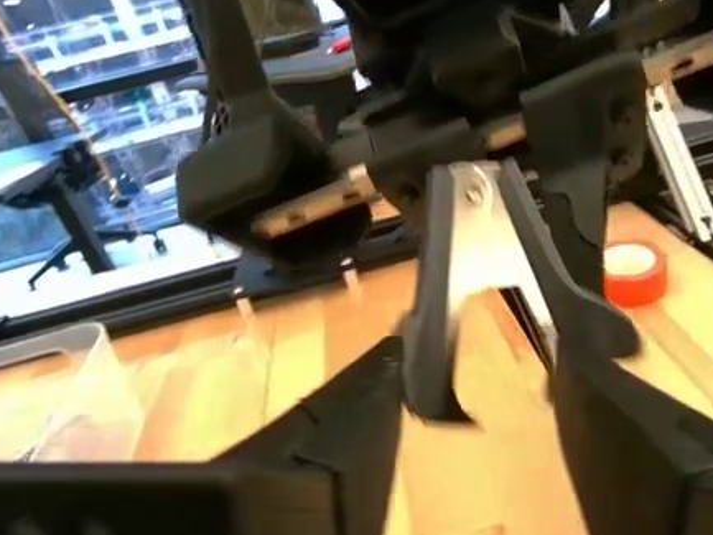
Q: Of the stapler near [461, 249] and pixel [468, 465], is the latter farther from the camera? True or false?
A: true
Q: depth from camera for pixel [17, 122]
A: 285.9cm
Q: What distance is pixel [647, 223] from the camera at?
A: 48.0cm
